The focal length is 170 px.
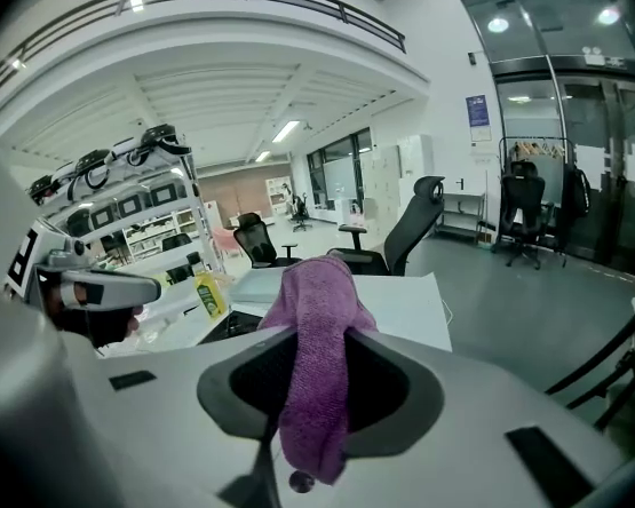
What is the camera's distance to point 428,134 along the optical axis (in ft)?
7.000

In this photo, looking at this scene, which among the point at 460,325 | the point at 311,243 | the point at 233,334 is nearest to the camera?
the point at 233,334

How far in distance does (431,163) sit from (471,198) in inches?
33.56

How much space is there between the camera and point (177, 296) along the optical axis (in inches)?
54.10

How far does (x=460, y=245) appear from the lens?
6.995ft

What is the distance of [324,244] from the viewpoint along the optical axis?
3768mm

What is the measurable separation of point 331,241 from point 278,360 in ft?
12.359

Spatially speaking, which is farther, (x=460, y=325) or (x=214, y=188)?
(x=214, y=188)

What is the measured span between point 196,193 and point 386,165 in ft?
9.400

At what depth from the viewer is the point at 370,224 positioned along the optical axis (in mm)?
3498

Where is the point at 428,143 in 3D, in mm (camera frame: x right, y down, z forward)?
(1757, -1743, 2139)

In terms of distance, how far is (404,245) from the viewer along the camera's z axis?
3.209 feet

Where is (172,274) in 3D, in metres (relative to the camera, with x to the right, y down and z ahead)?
(-1.720, 0.257, 1.726)

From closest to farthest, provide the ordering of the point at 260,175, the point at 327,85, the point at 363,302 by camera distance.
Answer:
the point at 363,302 < the point at 327,85 < the point at 260,175

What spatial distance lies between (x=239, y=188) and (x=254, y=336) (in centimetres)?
610.0

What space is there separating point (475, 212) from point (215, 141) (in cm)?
528.6

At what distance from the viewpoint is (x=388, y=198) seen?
2.894m

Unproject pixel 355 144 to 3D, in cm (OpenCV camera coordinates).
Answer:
(95.4, -280.2, 389.7)

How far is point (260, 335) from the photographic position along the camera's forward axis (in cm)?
8.6

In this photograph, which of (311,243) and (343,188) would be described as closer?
(311,243)

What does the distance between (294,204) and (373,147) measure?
2915 millimetres

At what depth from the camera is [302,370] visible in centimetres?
8.2

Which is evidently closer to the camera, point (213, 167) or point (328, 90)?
point (328, 90)
